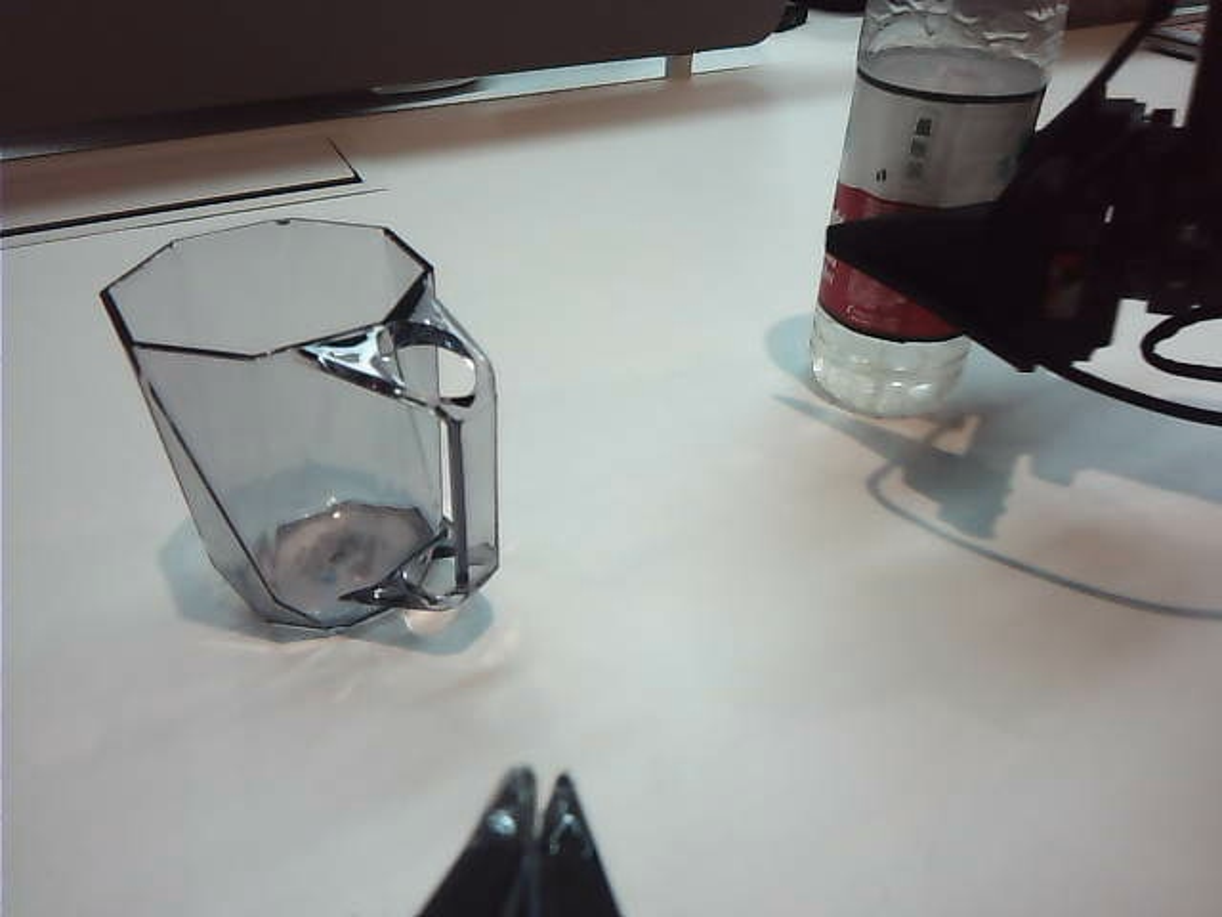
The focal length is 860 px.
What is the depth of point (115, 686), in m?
0.258
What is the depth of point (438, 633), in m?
0.274
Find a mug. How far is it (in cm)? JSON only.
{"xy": [306, 421], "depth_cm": 22.2}
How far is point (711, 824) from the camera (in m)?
0.225
